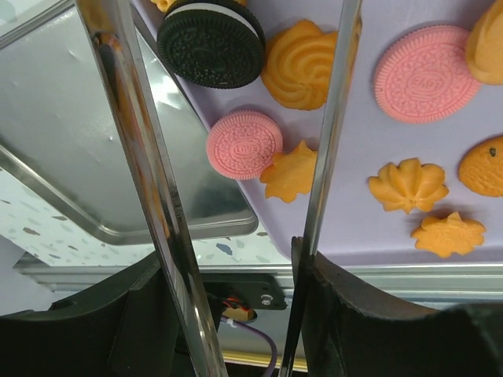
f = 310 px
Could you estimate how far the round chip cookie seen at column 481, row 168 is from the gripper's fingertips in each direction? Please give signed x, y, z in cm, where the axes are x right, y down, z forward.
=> 12.9, -3.7, 1.5
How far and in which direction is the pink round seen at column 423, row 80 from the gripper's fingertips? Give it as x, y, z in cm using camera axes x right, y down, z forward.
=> 8.2, -7.3, -1.4
